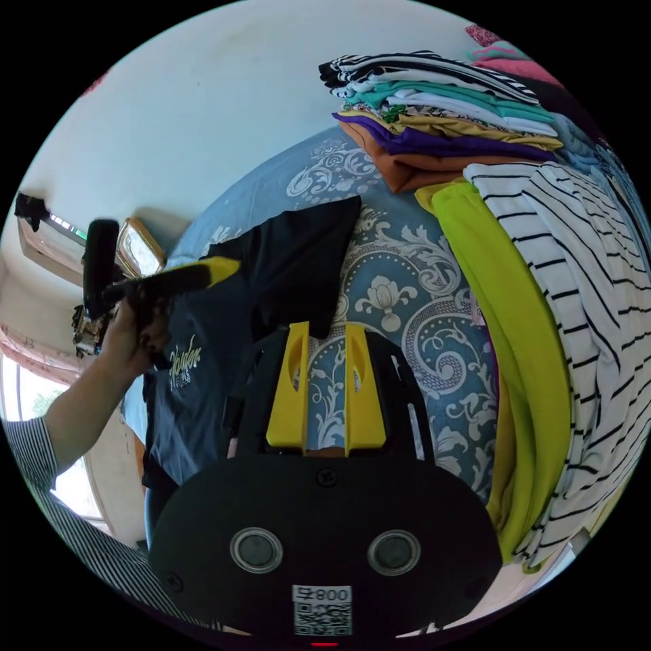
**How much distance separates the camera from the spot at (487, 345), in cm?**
15.3 cm

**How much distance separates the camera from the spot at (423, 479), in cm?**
4.2 cm

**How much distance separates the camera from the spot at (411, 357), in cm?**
18.7 cm

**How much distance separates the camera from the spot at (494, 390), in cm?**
13.8 cm

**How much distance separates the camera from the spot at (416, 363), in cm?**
18.3 cm

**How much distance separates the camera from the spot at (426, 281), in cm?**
20.0 cm

